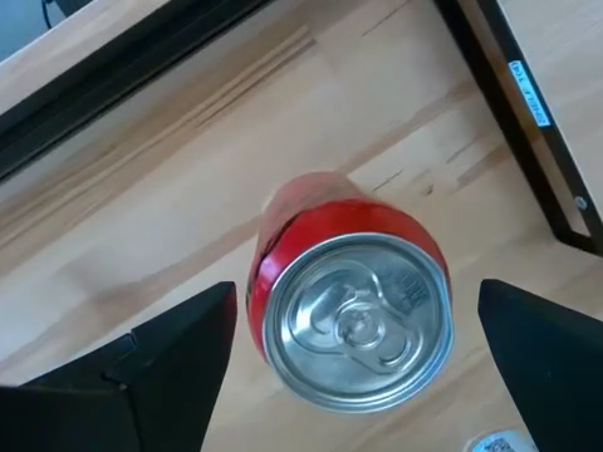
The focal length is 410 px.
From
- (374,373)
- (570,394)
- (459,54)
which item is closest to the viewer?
(570,394)

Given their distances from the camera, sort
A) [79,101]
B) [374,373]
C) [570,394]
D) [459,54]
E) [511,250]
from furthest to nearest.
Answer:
[511,250]
[459,54]
[79,101]
[374,373]
[570,394]

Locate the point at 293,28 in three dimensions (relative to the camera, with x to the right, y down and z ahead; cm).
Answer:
(-0.4, -10.1, 20.9)

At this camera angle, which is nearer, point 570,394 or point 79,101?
point 570,394

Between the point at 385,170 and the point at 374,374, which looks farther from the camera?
the point at 385,170

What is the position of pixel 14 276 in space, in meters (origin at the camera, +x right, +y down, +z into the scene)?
(-0.154, 0.027, 0.225)

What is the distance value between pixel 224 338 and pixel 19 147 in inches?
6.59

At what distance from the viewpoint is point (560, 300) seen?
24.7cm

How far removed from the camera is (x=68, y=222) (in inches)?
8.72

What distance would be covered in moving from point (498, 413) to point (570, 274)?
0.103 m

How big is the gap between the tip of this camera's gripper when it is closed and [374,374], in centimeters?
2.2

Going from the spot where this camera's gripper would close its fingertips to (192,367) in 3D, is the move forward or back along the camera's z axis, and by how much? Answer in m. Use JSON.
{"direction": "back", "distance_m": 0.029}

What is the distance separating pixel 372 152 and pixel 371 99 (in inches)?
1.10

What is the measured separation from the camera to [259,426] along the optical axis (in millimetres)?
251

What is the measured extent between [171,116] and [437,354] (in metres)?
0.174

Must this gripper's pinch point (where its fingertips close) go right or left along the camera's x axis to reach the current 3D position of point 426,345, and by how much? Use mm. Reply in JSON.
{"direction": "right", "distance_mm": 18}

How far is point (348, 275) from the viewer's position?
105 millimetres

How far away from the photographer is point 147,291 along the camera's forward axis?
231 mm

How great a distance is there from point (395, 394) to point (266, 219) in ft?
0.400

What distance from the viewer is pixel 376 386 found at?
0.112 metres

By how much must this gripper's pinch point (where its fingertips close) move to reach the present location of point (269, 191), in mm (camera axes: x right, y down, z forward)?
(-33, -39, 116)

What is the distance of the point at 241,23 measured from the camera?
0.206m

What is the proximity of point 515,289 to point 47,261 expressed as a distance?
9.00 inches

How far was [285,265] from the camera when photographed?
104mm

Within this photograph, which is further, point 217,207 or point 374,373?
point 217,207

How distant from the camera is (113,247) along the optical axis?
225mm

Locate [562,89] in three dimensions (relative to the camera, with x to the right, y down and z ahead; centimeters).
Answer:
(11.8, -6.2, 17.7)
